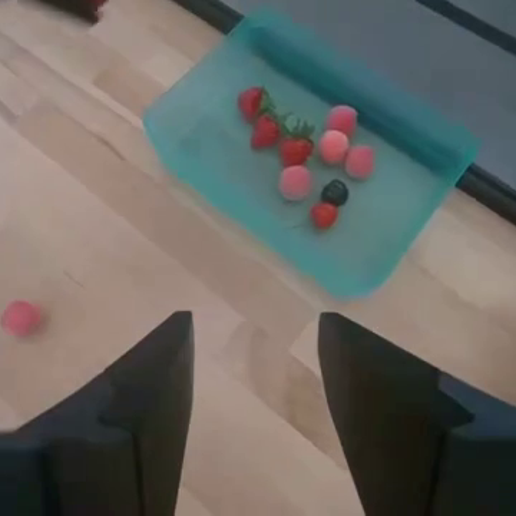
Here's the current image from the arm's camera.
(1) How far do I shift left or right to line up with the dark berry seen at (333, 195)?
Solution: 9 centimeters to the right.
(2) Need depth of the dark berry seen at (333, 195) from the camera.
Solution: 45 centimeters.
